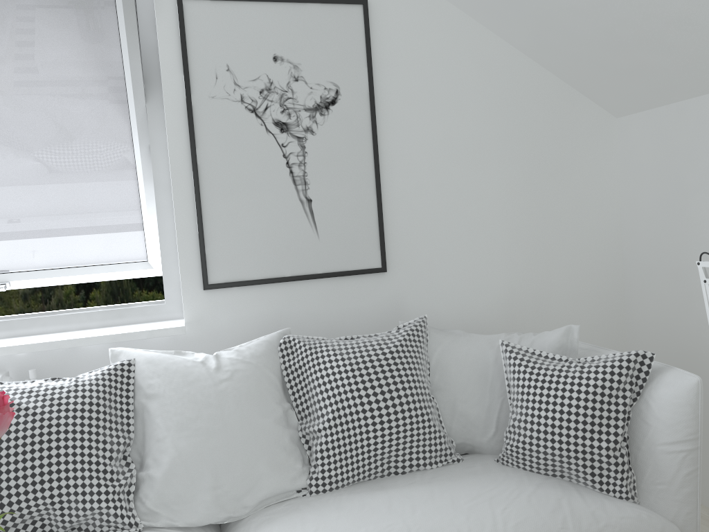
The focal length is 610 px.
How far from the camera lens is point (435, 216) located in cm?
254

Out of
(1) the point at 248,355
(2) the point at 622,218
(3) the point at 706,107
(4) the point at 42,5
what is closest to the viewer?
(1) the point at 248,355

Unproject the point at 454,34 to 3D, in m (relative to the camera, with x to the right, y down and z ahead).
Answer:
(0.41, -0.95, 2.52)

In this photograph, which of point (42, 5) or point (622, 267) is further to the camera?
point (622, 267)

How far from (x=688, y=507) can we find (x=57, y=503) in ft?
5.58

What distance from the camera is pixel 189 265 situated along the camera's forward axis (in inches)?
89.3

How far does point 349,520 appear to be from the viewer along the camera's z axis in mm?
1620

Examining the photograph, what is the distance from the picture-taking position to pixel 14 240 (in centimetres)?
250

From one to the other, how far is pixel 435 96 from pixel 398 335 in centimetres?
104

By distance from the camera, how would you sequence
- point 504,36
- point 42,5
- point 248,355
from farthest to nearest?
point 504,36, point 42,5, point 248,355

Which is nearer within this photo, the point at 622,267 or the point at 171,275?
the point at 171,275

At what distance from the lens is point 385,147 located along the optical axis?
246 centimetres

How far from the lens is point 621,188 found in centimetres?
278

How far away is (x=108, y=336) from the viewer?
213cm

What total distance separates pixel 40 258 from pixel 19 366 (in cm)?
61

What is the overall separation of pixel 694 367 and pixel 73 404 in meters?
2.28

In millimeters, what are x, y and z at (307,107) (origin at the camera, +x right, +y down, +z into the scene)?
(-179, -607, 2355)

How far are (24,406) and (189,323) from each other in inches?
25.9

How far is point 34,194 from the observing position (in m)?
2.42

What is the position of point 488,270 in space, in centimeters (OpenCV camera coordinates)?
(57, 2, 261)

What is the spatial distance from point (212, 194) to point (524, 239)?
1.33m

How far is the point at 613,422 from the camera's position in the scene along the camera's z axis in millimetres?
1731

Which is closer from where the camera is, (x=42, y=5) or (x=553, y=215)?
(x=42, y=5)
